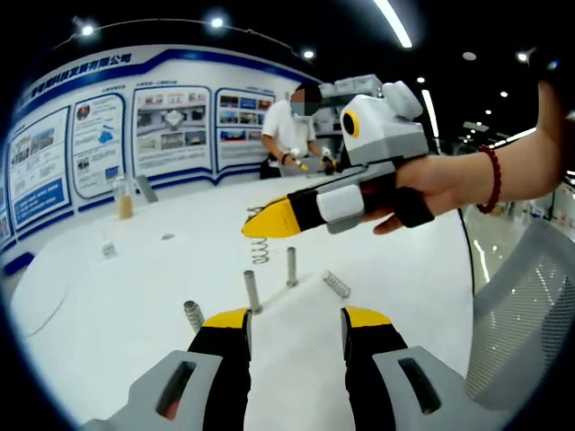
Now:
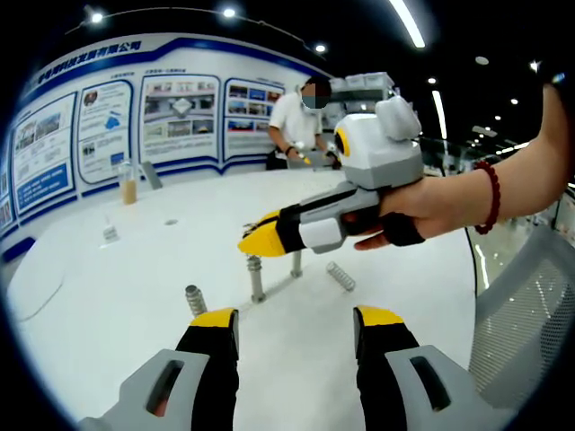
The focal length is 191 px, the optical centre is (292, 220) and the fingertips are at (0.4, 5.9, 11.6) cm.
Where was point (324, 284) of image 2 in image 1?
[320, 292]
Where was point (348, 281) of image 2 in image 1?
[343, 289]
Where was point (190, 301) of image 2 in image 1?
[188, 316]
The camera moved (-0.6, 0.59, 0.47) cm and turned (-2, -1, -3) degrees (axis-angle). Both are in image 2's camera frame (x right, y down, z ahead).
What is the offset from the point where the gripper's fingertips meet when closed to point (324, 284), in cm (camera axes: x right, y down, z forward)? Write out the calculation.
In image 1: (320, 292)
Lens distortion: small
Without the rotation = (320, 292) rotated by (2, 1, 3) degrees = (319, 286)
Disparity in x = 319 - 324 = -5 px, too small to triangulate
Depth by eye ≈ 24.2 cm
Right of the camera ≈ 4.3 cm
Down from the camera ≈ 8.6 cm
From the fingertips = (right, down, depth) - fingertips = (4.3, 8.6, 24.2) - (0.4, 5.9, 11.6) = (3.9, 2.7, 12.6) cm
Would the fingertips close on that exact spot? no
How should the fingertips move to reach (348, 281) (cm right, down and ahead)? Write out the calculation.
In image 1: (343, 289)
Lens distortion: small
Without the rotation = (343, 289) rotated by (2, 1, 3) degrees = (342, 284)
Disparity in x = 342 - 348 = -6 px, too small to triangulate
Depth by eye ≈ 23.1 cm
Right of the camera ≈ 7.3 cm
Down from the camera ≈ 8.0 cm
From the fingertips = (right, down, depth) - fingertips = (7.3, 8.0, 23.1) - (0.4, 5.9, 11.6) = (6.9, 2.1, 11.5) cm
Would the fingertips close on that exact spot? no
